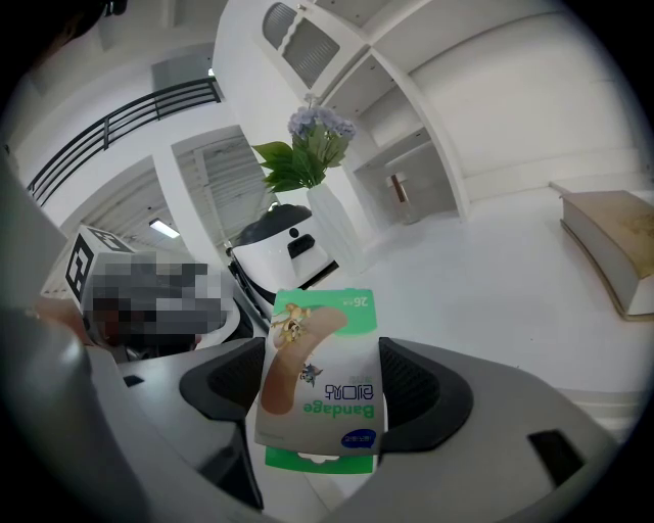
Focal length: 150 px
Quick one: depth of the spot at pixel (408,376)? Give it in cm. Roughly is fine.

Maybe 5 cm.

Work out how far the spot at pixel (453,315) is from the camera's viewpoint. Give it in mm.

Looks like 132 mm.

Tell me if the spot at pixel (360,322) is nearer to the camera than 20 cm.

Yes

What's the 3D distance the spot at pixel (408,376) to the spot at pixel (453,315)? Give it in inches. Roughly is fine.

Somewhere around 5 in.

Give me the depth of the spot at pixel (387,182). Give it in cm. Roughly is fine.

I'd estimate 41 cm.

